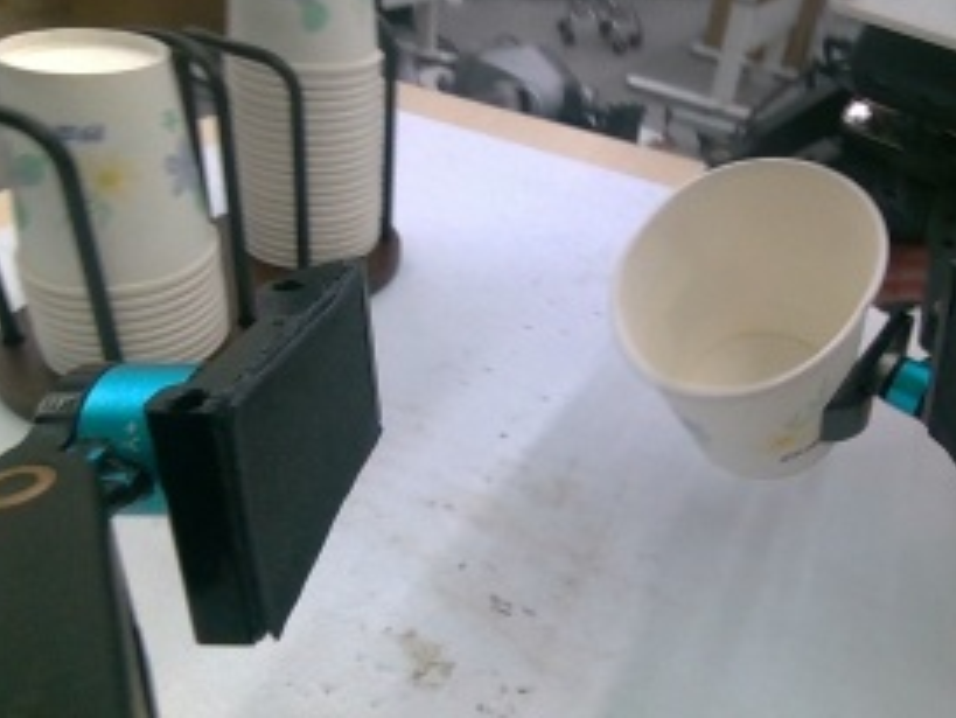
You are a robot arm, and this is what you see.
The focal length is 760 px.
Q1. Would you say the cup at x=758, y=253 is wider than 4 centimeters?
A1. Yes.

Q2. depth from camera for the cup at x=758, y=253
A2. It's about 0.224 meters away.

